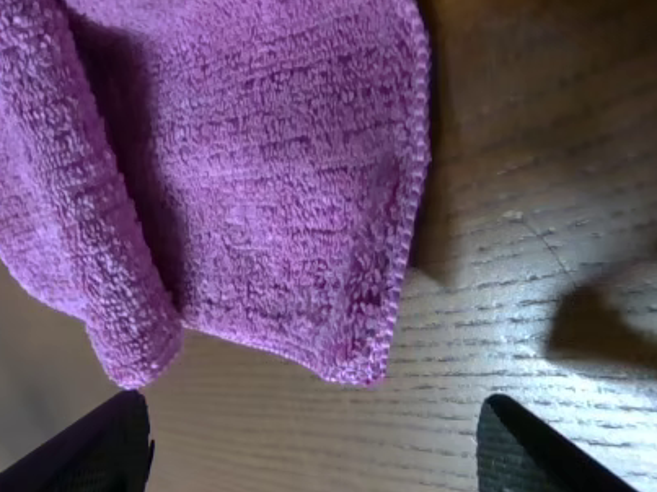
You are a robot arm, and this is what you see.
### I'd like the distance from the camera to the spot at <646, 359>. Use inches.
3.7 in

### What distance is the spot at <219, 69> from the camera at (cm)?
12.8 cm

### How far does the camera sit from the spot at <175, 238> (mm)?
162 mm

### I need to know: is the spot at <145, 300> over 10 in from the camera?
no

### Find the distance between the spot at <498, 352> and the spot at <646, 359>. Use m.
0.027 m

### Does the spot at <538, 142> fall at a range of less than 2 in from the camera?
no

